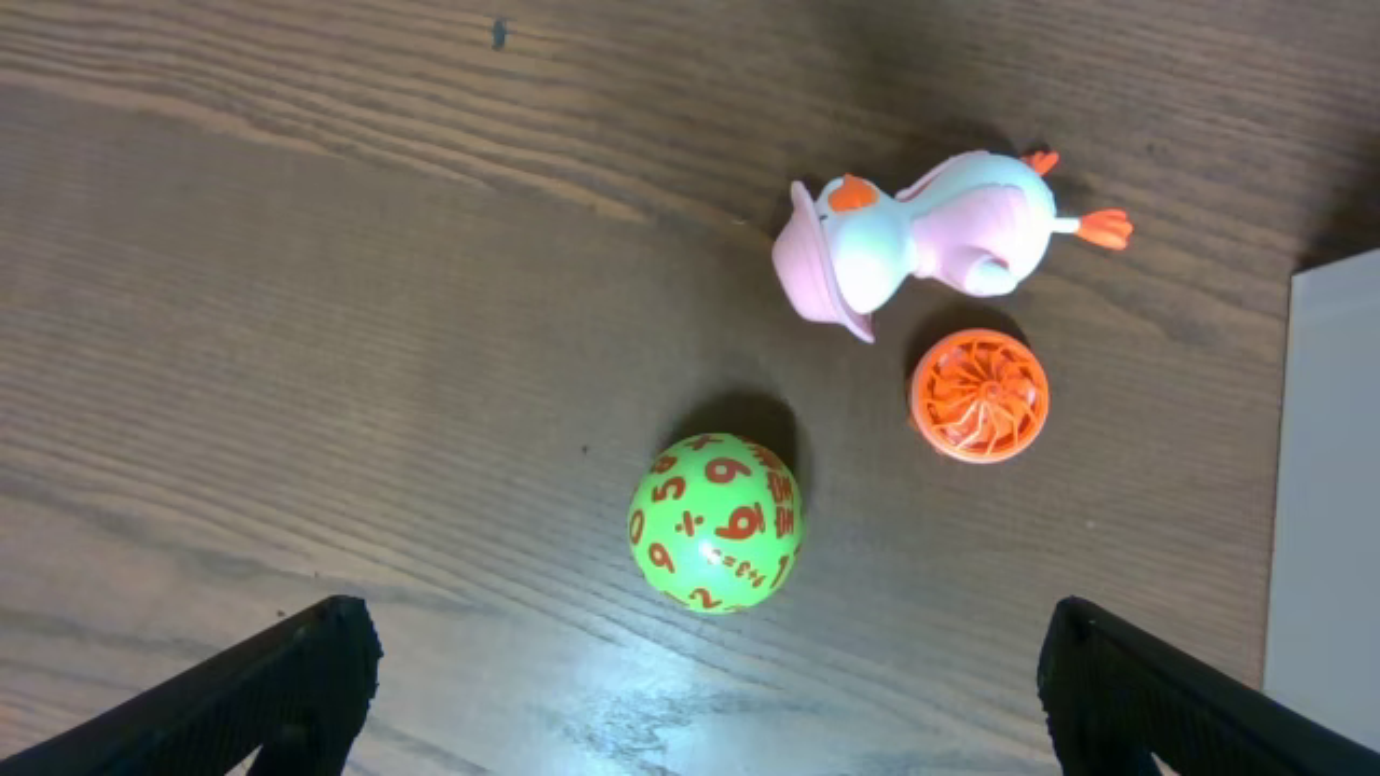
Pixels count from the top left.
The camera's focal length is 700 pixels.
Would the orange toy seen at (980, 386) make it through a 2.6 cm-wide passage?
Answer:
no
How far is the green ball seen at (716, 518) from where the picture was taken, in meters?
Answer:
0.235 m
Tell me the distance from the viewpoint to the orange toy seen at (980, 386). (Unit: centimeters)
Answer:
27.0 cm
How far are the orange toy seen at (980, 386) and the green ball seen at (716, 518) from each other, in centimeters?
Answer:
11.7 cm
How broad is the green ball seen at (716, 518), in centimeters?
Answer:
6.0 cm
